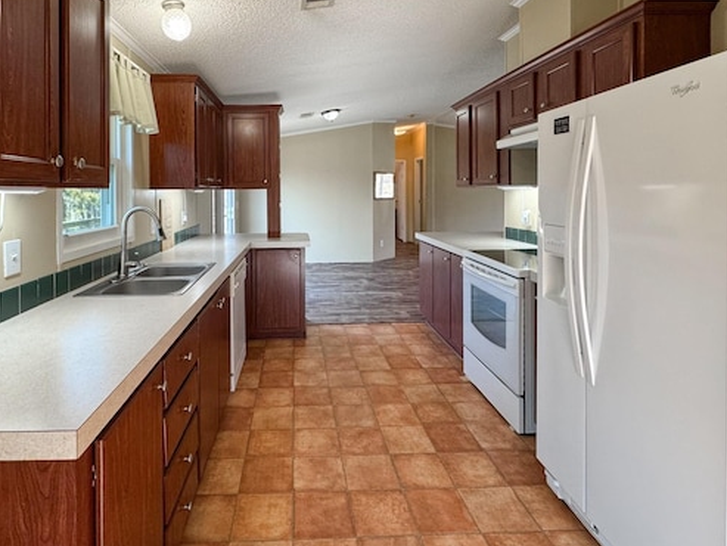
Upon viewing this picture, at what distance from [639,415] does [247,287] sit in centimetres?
391

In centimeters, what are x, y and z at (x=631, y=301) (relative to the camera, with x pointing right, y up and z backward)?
(81, -9, -181)

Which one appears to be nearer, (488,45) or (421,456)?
(421,456)

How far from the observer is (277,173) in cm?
586

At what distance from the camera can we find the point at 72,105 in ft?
6.05

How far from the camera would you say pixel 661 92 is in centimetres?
165

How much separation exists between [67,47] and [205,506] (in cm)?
181

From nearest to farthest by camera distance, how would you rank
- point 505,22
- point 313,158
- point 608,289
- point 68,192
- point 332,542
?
point 608,289 < point 332,542 < point 68,192 < point 505,22 < point 313,158

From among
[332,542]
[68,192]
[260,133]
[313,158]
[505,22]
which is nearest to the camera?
[332,542]

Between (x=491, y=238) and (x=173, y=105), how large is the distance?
2.75m

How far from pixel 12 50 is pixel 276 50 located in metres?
3.27

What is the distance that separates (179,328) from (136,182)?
2.19 metres

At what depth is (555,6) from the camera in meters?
3.57

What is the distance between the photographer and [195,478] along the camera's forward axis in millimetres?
2479

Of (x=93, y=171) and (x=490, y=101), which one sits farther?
(x=490, y=101)

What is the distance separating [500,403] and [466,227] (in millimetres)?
9030

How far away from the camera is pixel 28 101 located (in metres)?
1.57

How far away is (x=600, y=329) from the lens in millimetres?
1985

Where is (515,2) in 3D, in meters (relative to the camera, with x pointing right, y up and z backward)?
(1.03, 1.83, -4.02)

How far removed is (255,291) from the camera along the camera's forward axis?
5.35m

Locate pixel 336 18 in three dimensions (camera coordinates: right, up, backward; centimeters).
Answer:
(-17, 165, -391)

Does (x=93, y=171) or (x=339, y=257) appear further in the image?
(x=339, y=257)

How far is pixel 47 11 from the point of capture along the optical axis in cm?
168
